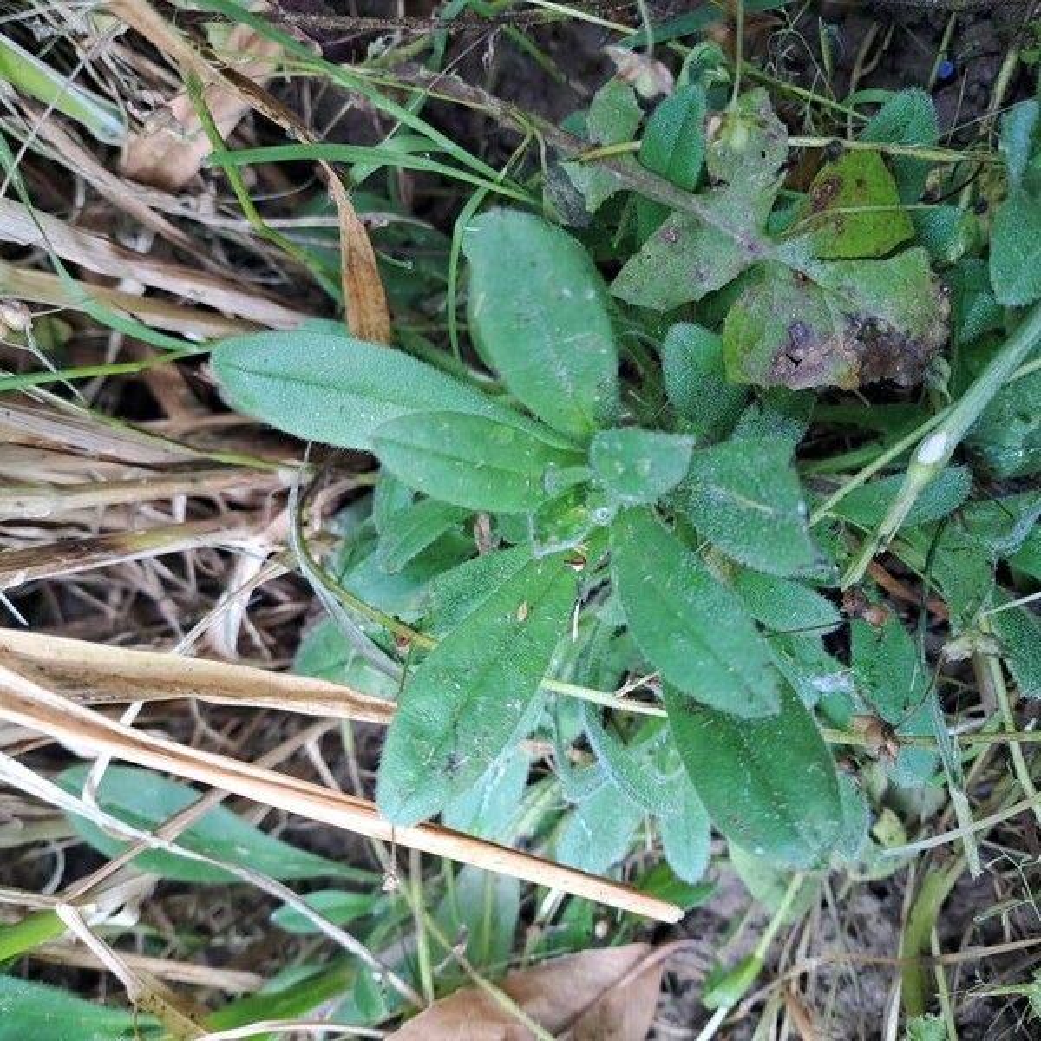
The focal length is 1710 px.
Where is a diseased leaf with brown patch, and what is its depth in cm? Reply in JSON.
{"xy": [837, 323], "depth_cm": 31.7}
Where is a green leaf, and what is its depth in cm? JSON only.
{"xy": [202, 837], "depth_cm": 39.3}
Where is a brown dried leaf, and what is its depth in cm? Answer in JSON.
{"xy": [554, 1000], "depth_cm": 38.1}
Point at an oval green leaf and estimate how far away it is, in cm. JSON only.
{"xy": [337, 386], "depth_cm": 31.9}
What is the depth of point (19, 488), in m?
0.351
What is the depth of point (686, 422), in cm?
31.9
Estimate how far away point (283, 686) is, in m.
0.357
